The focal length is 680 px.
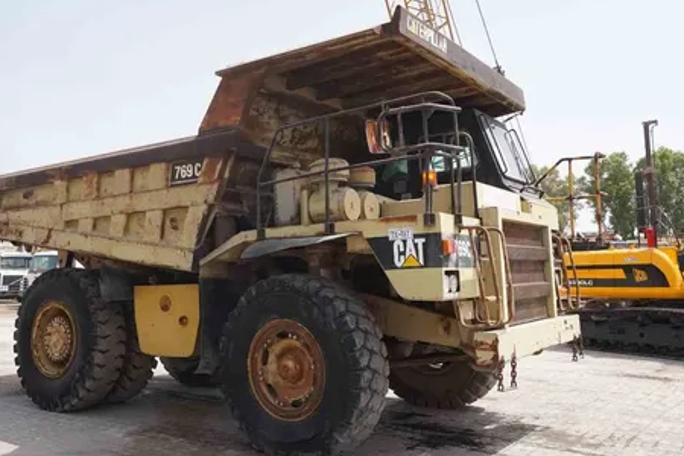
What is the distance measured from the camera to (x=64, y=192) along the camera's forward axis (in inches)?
283

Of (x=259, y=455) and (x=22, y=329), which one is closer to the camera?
(x=259, y=455)

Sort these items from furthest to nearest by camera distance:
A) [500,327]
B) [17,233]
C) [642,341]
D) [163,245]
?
[642,341]
[17,233]
[163,245]
[500,327]

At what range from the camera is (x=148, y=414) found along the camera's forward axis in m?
6.66

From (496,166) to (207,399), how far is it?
3959 mm

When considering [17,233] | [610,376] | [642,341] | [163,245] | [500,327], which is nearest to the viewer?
[500,327]

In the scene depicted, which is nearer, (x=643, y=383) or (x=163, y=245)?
(x=163, y=245)

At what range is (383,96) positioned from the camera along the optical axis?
6.59 m

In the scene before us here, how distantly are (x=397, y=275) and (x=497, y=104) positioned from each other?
8.73 ft

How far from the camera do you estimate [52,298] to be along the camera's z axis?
6978 millimetres

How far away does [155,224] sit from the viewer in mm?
6363

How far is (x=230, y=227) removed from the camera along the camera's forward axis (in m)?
6.16

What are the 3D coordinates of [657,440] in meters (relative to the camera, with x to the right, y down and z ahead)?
(2.55, 1.72, 5.78)

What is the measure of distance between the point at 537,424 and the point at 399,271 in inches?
99.7

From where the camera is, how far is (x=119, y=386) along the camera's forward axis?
6895mm

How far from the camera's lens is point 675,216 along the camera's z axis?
57160 millimetres

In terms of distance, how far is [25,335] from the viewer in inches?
279

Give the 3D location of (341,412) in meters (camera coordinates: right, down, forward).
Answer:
(-0.01, 1.25, 4.67)

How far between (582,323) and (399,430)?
7493mm

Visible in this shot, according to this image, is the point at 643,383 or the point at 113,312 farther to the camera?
the point at 643,383

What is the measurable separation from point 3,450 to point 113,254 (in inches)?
83.1

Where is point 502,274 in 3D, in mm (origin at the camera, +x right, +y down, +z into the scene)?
(1149, 331, 5013)

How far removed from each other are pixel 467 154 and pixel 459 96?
1.80ft
